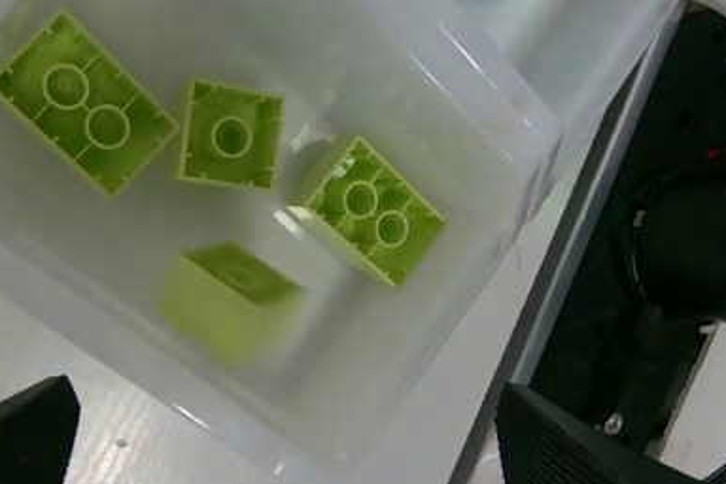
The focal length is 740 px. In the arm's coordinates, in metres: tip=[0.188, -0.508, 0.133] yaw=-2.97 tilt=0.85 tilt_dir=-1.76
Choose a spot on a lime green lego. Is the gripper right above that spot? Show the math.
Lime green lego: pixel (65, 87)
Where the gripper would land: (171, 322)
Gap right in the image ≈ -0.036 m
Gap up in the image ≈ 0.073 m
Image right, in the arm's axes = (cos(yaw), sin(yaw)) = (cos(-2.97), sin(-2.97)) = (-0.985, -0.171)
Image up, in the arm's axes = (-sin(yaw), cos(yaw)) = (0.171, -0.985)
Move = gap right · image right + gap up · image up = -0.036 · (-0.985, -0.171) + 0.073 · (0.171, -0.985) = (0.048, -0.066) m
New position = tip + move = (0.188, -0.508) + (0.048, -0.066) = (0.236, -0.574) m
Distance to move = √(0.048² + (-0.066)²) = 0.082 m
Lined up (within 0.02 m)? 0.082 ≥ 0.02, so no
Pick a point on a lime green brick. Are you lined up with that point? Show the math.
Lime green brick: pixel (233, 121)
Where the gripper would land: (171, 322)
Gap right in the image ≈ 0.015 m
Gap up in the image ≈ 0.066 m
Image right, in the arm's axes = (cos(yaw), sin(yaw)) = (cos(-2.97), sin(-2.97)) = (-0.985, -0.171)
Image up, in the arm's axes = (-sin(yaw), cos(yaw)) = (0.171, -0.985)
Move = gap right · image right + gap up · image up = 0.015 · (-0.985, -0.171) + 0.066 · (0.171, -0.985) = (-0.003, -0.068) m
New position = tip + move = (0.188, -0.508) + (-0.003, -0.068) = (0.185, -0.576) m
Distance to move = √((-0.003)² + (-0.068)²) = 0.068 m
Lined up (within 0.02 m)? 0.068 ≥ 0.02, so no
